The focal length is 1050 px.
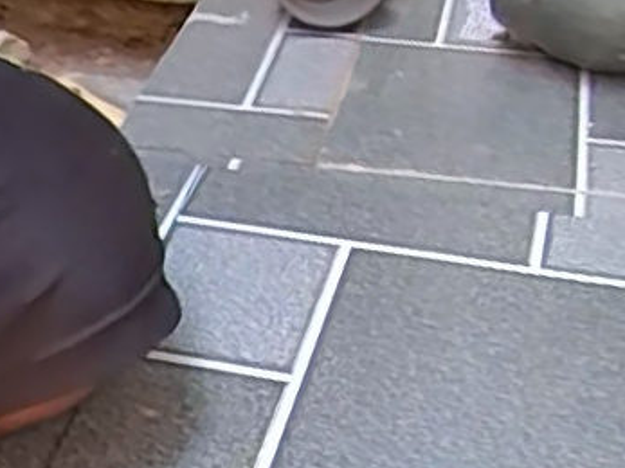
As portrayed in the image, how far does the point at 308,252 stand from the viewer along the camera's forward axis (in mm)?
552

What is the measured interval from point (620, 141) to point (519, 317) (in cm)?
18.8

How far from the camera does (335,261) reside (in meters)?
0.545

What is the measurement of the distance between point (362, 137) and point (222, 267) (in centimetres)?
15.0

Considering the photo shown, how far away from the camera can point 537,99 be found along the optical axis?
686 mm

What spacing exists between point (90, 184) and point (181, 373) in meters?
0.121

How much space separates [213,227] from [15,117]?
7.51 inches

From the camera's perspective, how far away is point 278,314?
517 millimetres

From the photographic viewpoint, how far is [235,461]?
0.451 meters

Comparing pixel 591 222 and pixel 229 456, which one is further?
pixel 591 222

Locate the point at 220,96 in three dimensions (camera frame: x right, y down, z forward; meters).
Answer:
(-0.059, -0.088, 0.680)

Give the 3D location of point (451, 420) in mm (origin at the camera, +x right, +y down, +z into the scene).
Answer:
(61, 83, 464)

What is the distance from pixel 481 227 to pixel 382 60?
0.657 ft

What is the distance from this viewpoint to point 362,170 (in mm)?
621

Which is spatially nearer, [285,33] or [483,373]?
[483,373]

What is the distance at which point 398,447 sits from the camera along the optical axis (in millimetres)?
453

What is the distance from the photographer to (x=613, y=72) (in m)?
0.698

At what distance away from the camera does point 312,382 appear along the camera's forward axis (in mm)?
483

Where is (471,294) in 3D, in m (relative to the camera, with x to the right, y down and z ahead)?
(0.079, 0.030, 0.524)

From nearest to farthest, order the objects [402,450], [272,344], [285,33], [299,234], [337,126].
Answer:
[402,450] → [272,344] → [299,234] → [337,126] → [285,33]

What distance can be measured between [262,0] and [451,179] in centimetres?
23.6

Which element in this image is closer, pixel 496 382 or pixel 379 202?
pixel 496 382

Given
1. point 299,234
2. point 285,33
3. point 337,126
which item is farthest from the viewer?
point 285,33
